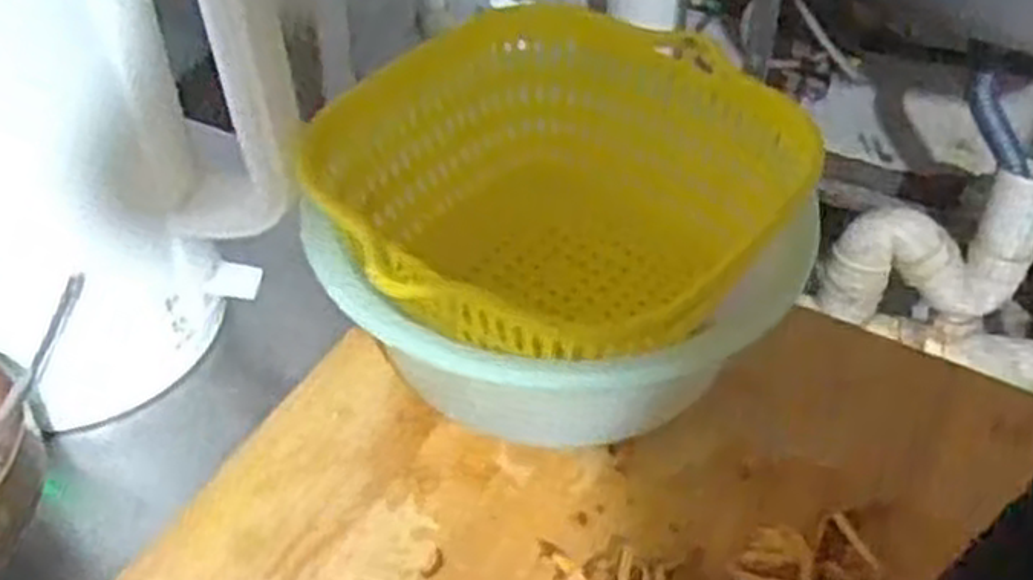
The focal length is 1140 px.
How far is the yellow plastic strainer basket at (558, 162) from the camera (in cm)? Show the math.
Opposite edges: (297, 168), (823, 168)
True size: about 23.9 cm
Size in pixels = 823 - 297 = 526 px
Depth = focal length * true size / size in pixels = 1140 * 23.9 / 526 = 51.8 cm
